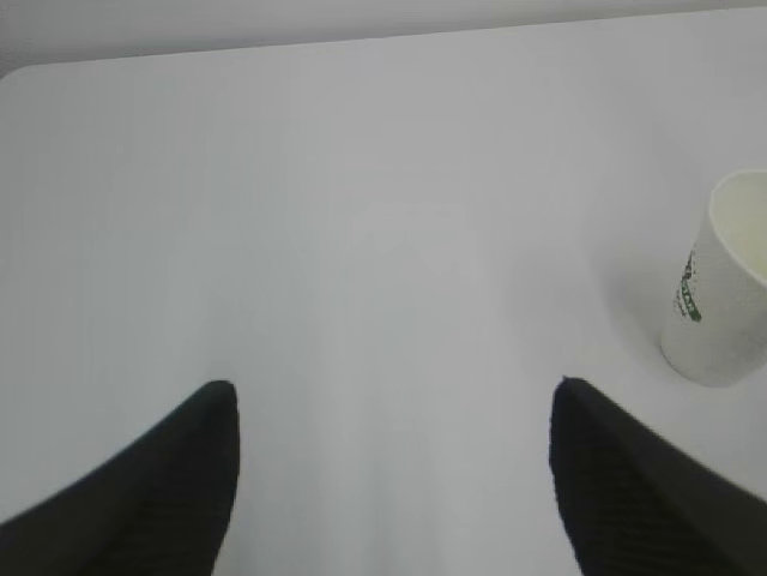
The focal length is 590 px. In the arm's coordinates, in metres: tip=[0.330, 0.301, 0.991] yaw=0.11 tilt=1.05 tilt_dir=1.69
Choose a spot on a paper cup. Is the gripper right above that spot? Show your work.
Paper cup: at (722, 289)
Spot straight below the gripper: below the picture
Error right in the picture ~ 0.173 m
Error up in the picture ~ 0.137 m
Picture right, in the arm's axes = (cos(yaw), sin(yaw)) = (cos(0.11), sin(0.11)) = (0.994, 0.110)
Picture up, in the arm's axes = (-sin(yaw), cos(yaw)) = (-0.110, 0.994)
Move = error right * picture right + error up * picture up = 0.173 * (0.994, 0.110) + 0.137 * (-0.110, 0.994) = (0.157, 0.155) m
New position = tip + move = (0.330, 0.301) + (0.157, 0.155) = (0.487, 0.456) m
Distance to move = sqrt(0.157**2 + 0.155**2) = 0.221 m
Lined up (within 0.02 m)? 0.221 >= 0.02, so no
